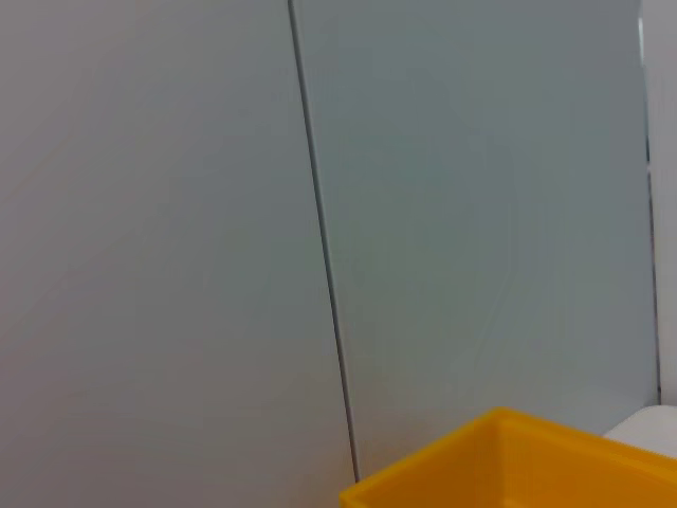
Prompt: distance camera the spot at column 235, row 432
Response: 37.0 centimetres.

Prompt: I'm wondering how far the trash can located at column 509, row 466 is from the spot at column 577, row 375.
Response: 20.4 centimetres.

Prompt: If I'm looking through this camera, how far away is the trash can located at column 509, row 466?
Response: 41.7 centimetres.

Prompt: Which sits in front relative to the camera, the spot at column 186, row 107 or the spot at column 598, row 119?
Response: The spot at column 186, row 107.

Prompt: What distance is the spot at column 410, row 330 from the camera at?
Response: 45.3 centimetres.

